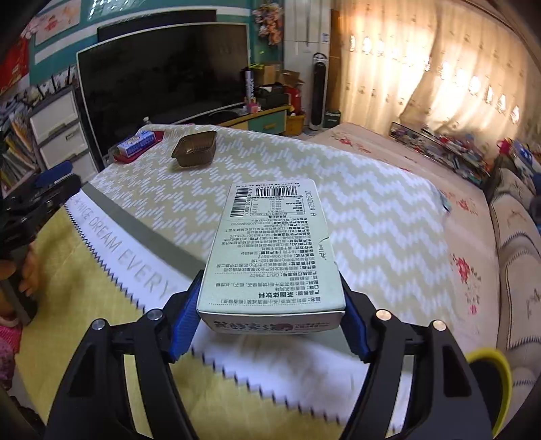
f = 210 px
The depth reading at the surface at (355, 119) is 89.5 in.
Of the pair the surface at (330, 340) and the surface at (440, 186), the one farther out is the surface at (440, 186).
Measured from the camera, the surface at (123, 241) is 7.9 in away.
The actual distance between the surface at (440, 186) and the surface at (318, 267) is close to 70.0 in.
